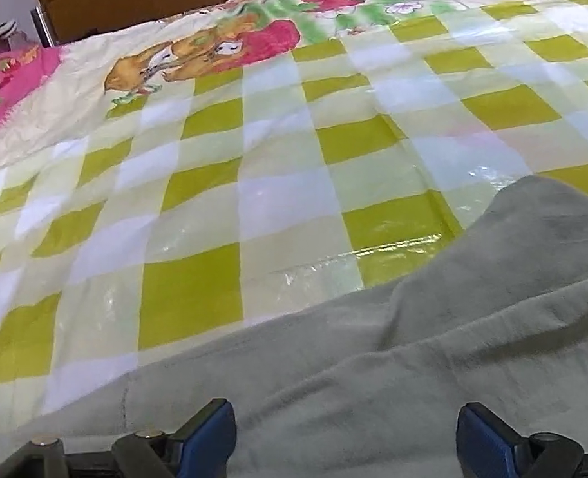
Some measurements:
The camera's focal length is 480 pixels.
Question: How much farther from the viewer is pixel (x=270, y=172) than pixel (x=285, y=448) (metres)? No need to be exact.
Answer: 0.15

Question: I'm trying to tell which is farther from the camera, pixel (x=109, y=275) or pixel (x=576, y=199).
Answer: pixel (x=109, y=275)

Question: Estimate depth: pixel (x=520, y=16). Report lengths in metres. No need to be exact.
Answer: 0.45

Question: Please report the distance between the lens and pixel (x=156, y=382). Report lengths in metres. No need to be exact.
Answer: 0.18

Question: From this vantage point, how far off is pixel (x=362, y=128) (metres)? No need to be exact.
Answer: 0.32

